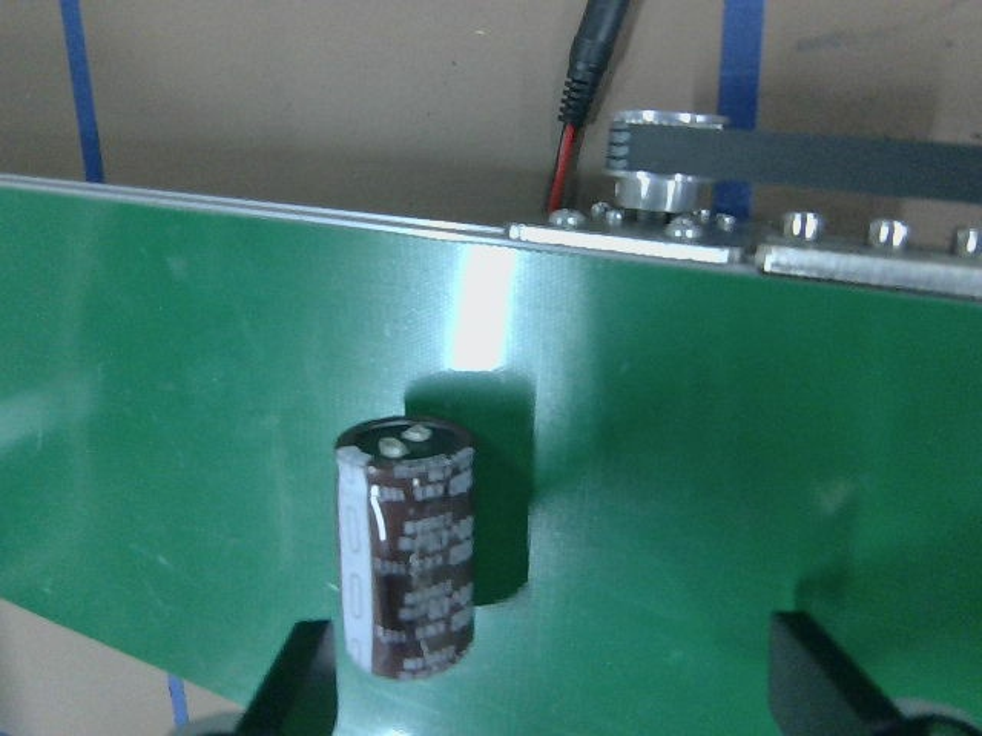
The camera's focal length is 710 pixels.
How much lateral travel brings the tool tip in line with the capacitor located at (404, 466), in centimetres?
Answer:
3.0 left
